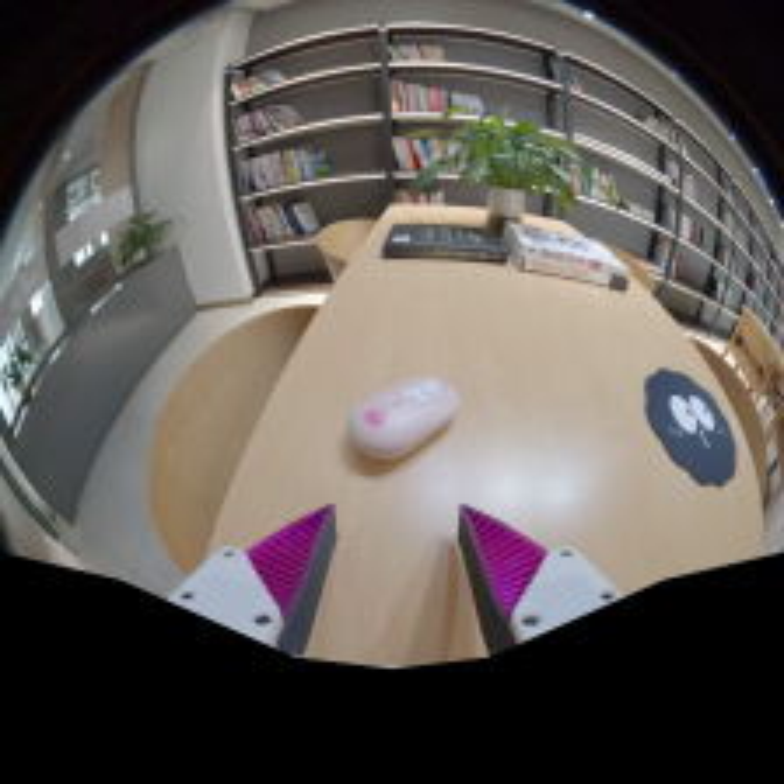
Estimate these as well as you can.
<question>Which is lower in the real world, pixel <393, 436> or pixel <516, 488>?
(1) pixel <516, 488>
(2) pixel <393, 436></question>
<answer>1</answer>
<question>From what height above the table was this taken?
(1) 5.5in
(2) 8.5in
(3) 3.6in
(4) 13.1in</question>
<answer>2</answer>
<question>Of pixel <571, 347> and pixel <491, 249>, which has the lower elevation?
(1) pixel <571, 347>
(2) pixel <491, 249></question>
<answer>1</answer>
